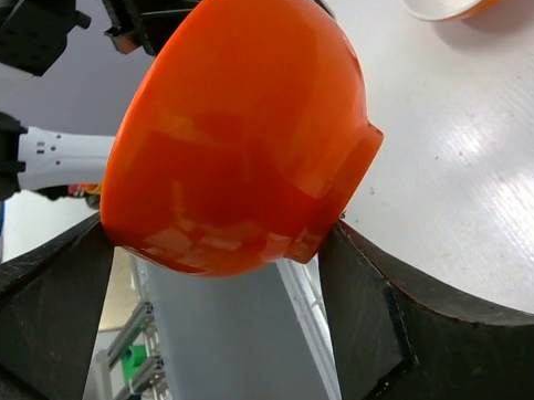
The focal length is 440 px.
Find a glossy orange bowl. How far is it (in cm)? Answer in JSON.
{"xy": [245, 147], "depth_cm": 11.2}
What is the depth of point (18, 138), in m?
0.496
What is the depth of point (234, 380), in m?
0.663
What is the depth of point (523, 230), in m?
0.352
